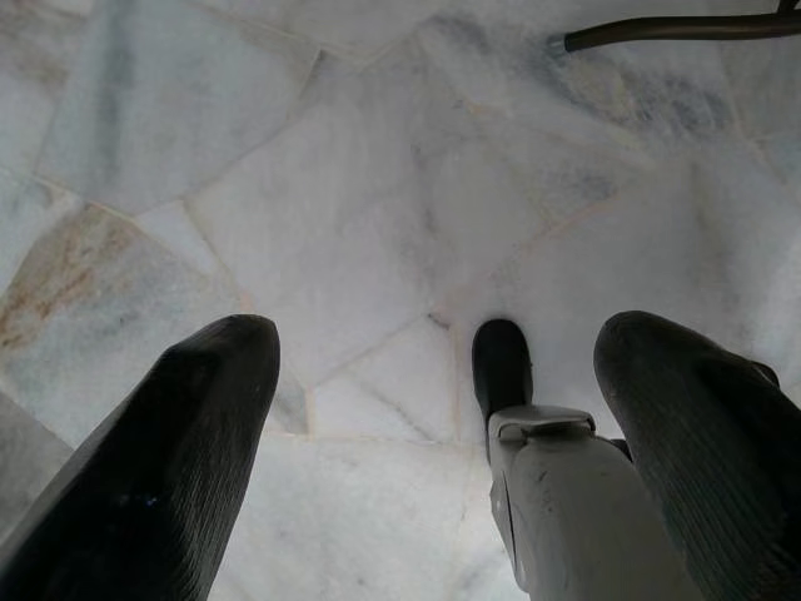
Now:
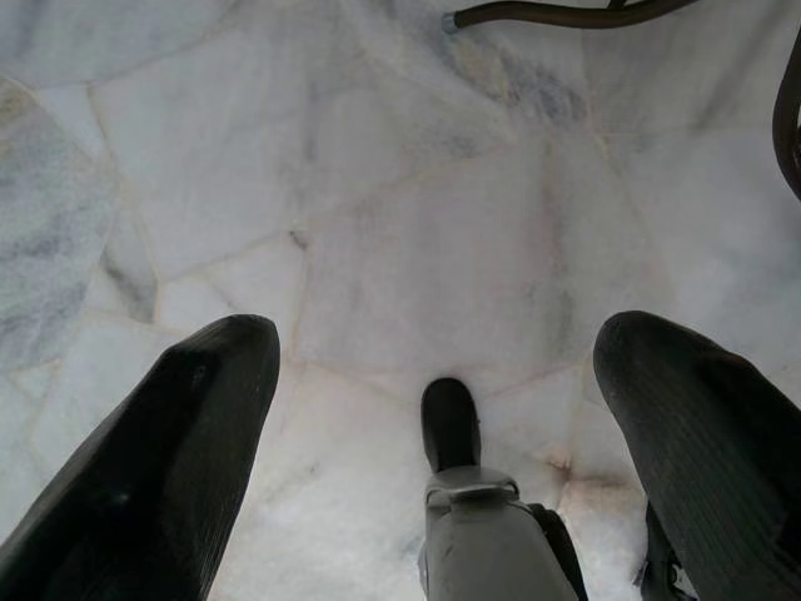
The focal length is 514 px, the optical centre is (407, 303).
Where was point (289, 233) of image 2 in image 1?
[428, 316]
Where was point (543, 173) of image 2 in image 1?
[693, 197]
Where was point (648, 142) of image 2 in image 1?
out of view
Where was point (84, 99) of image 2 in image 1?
[183, 214]
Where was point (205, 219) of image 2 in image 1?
[337, 317]
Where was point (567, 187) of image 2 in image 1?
[723, 208]
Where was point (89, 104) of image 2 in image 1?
[189, 218]
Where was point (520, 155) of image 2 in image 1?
[662, 183]
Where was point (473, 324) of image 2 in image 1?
hidden
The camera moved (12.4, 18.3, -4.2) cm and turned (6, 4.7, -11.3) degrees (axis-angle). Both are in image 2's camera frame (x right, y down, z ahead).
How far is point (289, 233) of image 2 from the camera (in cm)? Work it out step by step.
In image 1: (428, 316)
Lens distortion: small
Corrected for the turn = (428, 316) rotated by (-6, -4.7, 11.3) degrees = (378, 370)
Shift in y = 370 - 233 = 137 px
Pixels from centre = 370 - 303 = 67 px
Depth = (focal length * move down - pixels from centre * move ahead) / shift = (514 * 18.3 - 67 * (-4.2)) / 137 = (9406.2 - (-281.4)) / 137 = 9687.6 / 137 = 70.7 cm
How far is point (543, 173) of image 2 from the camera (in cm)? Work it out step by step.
In image 1: (693, 197)
Lens distortion: small
Corrected for the turn = (693, 197) rotated by (-6, -4.7, 11.3) degrees = (647, 306)
Shift in y = 306 - 173 = 133 px
Pixels from centre = 306 - 303 = 3 px
Depth = (focal length * move down - pixels from centre * move ahead) / shift = (514 * 18.3 - 3 * (-4.2)) / 133 = (9406.2 - (-12.6)) / 133 = 9418.8 / 133 = 70.8 cm
